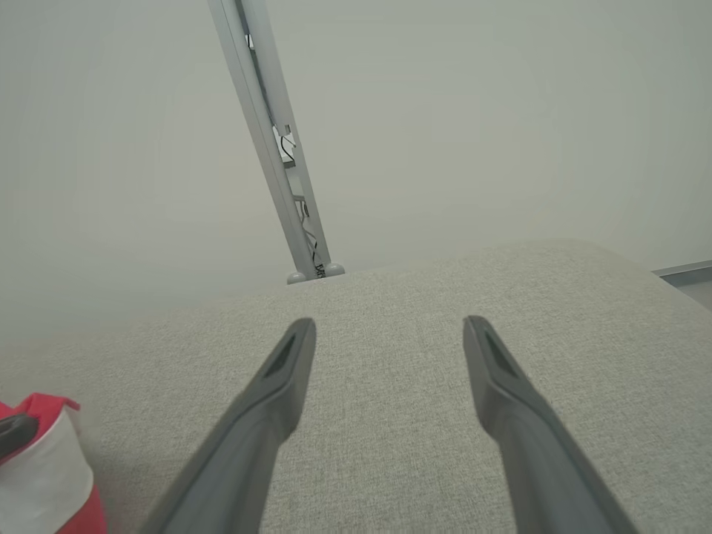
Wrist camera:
depth order point x=443, y=37 vs point x=117, y=348 - farther = point x=443, y=37
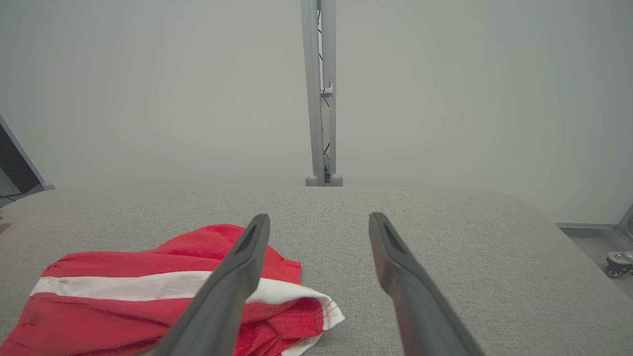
depth order point x=236, y=221 vs point x=91, y=300 - farther = point x=236, y=221
